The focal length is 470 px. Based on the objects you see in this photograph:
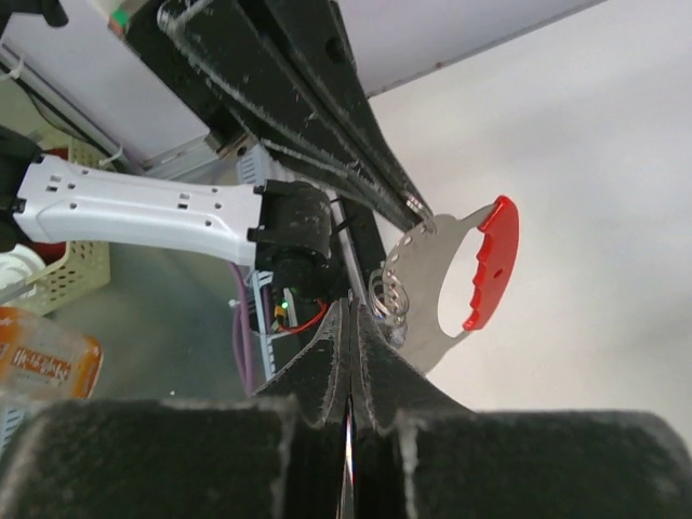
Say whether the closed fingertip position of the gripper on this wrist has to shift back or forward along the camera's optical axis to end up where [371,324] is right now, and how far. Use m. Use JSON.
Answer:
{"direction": "back", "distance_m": 0.030}

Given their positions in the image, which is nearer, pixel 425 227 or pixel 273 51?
pixel 273 51

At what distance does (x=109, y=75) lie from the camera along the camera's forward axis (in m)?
0.607

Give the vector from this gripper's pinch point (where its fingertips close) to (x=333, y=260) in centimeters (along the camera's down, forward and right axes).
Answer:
(-1.6, 35.7, -1.4)

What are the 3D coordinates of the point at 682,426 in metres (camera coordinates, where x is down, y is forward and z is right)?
(0.138, 0.376, 0.278)

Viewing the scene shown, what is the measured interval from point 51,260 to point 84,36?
0.304m

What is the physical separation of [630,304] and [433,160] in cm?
27.1

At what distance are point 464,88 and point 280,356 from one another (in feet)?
1.355

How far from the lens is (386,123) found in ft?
2.044

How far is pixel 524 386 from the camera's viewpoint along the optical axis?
1.404 feet

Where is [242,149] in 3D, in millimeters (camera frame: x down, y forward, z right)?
(-52, 221, -49)

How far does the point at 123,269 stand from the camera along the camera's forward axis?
2.125ft

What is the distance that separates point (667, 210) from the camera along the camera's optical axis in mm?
456

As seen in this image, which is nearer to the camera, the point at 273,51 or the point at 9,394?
the point at 273,51

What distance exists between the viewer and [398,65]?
688 millimetres

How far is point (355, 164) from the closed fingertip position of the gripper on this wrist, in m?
0.061

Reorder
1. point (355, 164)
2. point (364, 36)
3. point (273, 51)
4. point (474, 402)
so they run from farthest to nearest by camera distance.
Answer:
point (364, 36) > point (474, 402) > point (355, 164) > point (273, 51)

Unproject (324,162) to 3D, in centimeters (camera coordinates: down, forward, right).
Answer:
(-3.8, 18.3, -0.8)

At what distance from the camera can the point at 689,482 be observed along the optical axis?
0.029 metres

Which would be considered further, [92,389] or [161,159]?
[161,159]

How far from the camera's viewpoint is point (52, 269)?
0.574 metres

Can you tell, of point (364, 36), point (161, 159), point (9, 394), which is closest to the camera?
point (9, 394)

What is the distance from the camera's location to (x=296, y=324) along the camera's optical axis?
0.517m

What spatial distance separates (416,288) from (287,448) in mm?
184

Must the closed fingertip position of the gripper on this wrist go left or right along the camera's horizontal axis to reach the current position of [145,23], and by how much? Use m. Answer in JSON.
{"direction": "left", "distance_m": 0.061}

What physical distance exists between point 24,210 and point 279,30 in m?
0.329

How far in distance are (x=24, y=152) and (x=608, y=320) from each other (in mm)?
536
